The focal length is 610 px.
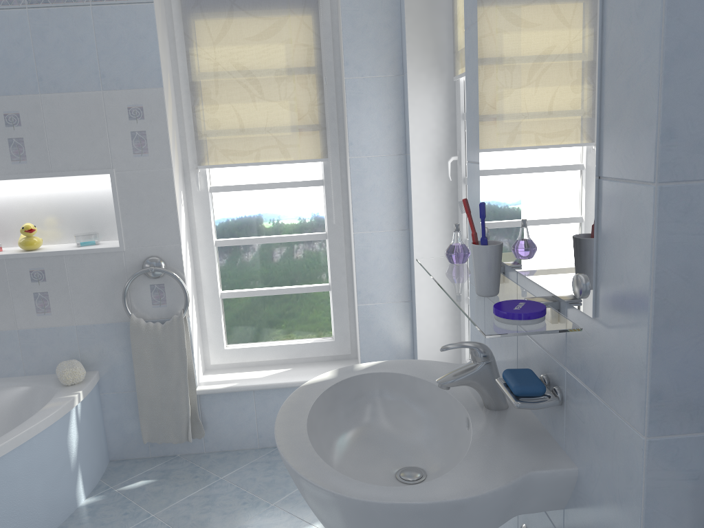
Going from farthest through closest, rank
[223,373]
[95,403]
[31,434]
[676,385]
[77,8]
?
[223,373], [95,403], [77,8], [31,434], [676,385]

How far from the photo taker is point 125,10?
2482 millimetres

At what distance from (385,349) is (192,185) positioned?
1174 mm

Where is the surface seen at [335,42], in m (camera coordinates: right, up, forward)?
(-0.07, 1.00, 2.76)

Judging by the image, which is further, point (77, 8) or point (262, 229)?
point (262, 229)

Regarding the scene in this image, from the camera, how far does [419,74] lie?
2.51 metres

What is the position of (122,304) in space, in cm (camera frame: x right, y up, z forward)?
(-102, -18, 272)

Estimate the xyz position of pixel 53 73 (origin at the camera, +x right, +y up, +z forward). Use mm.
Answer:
(-1230, 786, 2511)

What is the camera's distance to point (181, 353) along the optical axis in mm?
2695

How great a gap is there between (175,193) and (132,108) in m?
0.39

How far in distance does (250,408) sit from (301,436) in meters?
1.72

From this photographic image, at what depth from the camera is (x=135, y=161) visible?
2602mm

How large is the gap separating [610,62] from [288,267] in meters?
2.23

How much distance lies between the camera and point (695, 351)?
78 centimetres

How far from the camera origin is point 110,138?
8.45 ft

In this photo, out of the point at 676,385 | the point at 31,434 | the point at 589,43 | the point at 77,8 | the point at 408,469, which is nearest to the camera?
the point at 676,385

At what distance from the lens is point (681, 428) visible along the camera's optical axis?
0.80 m

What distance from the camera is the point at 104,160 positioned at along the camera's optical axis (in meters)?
2.59

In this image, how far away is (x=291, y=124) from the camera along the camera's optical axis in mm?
2780

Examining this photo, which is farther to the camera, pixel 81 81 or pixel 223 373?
pixel 223 373

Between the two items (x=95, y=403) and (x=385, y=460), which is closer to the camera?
(x=385, y=460)

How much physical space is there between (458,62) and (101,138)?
4.94ft

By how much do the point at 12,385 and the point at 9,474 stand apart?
2.10ft
